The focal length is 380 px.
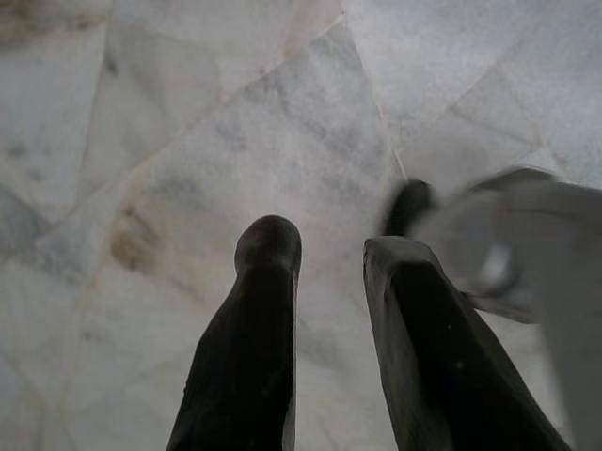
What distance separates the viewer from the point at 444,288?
0.069 metres

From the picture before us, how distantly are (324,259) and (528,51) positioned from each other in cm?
41.8

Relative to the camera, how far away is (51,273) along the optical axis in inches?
26.75

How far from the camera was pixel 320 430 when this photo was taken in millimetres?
677

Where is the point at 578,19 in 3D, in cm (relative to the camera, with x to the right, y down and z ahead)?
(37.8, -28.5, 51.6)

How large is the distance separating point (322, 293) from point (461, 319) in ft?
1.861

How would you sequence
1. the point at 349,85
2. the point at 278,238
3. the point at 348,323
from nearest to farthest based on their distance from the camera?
1. the point at 278,238
2. the point at 349,85
3. the point at 348,323

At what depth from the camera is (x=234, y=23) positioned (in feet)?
1.838

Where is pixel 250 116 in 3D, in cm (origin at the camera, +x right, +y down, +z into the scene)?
(-7.8, -16.8, 58.3)

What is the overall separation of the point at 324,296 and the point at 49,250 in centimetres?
48.7

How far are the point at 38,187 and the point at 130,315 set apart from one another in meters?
0.268

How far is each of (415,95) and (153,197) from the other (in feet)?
1.437

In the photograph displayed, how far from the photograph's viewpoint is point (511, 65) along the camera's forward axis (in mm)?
533

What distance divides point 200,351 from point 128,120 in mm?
631

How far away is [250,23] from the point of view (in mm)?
557

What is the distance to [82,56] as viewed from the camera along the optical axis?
597 millimetres

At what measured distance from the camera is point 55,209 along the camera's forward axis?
0.650 m

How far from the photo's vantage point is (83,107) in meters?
0.611

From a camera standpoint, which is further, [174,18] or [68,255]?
[68,255]

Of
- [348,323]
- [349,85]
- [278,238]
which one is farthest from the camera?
[348,323]

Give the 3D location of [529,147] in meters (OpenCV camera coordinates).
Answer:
(0.332, -0.117, 0.552)

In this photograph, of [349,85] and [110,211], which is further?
[110,211]

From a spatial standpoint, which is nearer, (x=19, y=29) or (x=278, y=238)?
(x=278, y=238)
